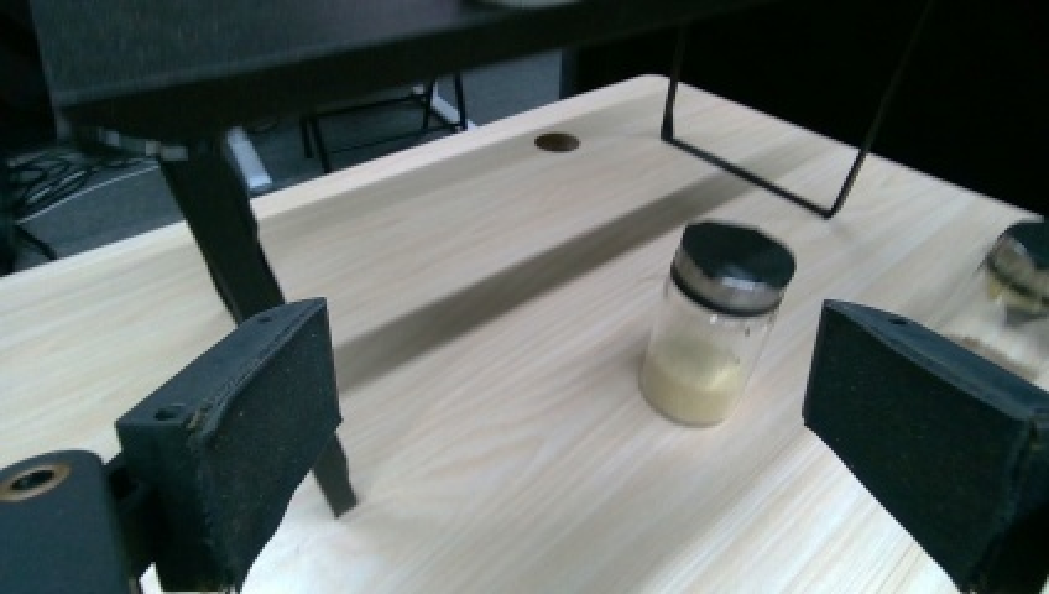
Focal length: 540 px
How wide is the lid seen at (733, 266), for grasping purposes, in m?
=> Looks like 0.051 m.
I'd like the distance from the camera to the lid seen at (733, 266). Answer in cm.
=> 25.1 cm.
